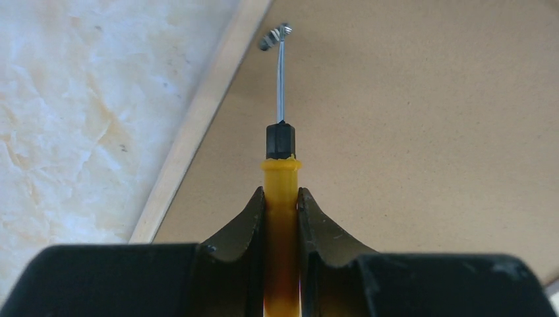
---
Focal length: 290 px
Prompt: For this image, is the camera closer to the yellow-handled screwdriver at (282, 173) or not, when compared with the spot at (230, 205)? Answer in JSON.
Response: {"result": true}

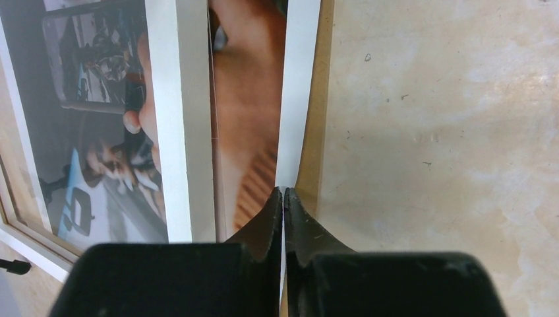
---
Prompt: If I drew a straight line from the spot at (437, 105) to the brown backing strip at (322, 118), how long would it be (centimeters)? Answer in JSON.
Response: {"result_cm": 4.9}

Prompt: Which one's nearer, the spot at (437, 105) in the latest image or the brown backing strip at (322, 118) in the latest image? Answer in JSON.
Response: {"result": "spot at (437, 105) in the latest image"}

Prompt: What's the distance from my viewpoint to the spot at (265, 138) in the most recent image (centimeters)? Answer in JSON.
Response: {"result_cm": 15.3}

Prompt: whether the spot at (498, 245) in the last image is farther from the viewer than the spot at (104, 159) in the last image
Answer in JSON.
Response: {"result": false}

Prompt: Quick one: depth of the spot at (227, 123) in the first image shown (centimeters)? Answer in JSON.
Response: {"result_cm": 20.0}

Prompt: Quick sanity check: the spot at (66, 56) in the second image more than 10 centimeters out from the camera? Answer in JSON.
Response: {"result": true}

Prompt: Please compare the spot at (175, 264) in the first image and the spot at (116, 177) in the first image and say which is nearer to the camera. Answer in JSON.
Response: {"result": "spot at (175, 264) in the first image"}

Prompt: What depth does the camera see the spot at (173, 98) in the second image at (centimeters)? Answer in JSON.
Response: {"result_cm": 15.2}

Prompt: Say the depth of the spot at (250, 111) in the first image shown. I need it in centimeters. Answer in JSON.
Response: {"result_cm": 19.5}

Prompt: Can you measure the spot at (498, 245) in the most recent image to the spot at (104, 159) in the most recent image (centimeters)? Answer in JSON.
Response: {"result_cm": 26.3}

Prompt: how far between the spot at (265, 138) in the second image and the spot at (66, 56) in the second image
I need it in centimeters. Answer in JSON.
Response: {"result_cm": 18.3}

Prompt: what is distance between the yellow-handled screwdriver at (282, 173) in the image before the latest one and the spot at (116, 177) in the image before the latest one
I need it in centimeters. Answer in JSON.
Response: {"result_cm": 18.0}

